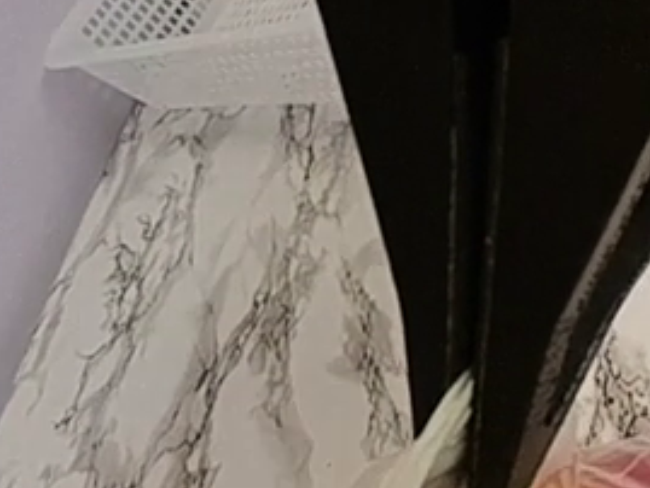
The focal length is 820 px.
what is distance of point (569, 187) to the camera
8.6 centimetres.

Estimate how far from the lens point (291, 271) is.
47.6 centimetres.

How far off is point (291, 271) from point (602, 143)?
39.7 centimetres.

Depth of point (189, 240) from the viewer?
54.9 centimetres.

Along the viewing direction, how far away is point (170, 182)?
60.3 centimetres.

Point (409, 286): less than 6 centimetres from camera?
No.

